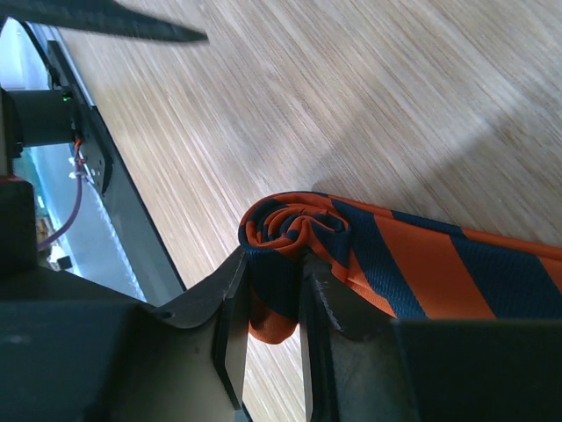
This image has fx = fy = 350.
[request] What's the distance to the spot at [482, 124] from the camera position? In mm, please.
[reply] around 103 millimeters
[request] Does the spot at [337, 300] appear closer to the camera than the spot at [108, 88] in this picture? (yes/no)
[reply] yes
[request] Find the depth of the spot at [542, 31]. In mm, please.
[reply] around 87 millimeters
[request] what depth is the spot at [413, 62] at
In mm, please.
[reply] around 113 millimeters
[request] Estimate the distance between the camera and the spot at [118, 176]. In mm, please.
[reply] around 370 millimeters
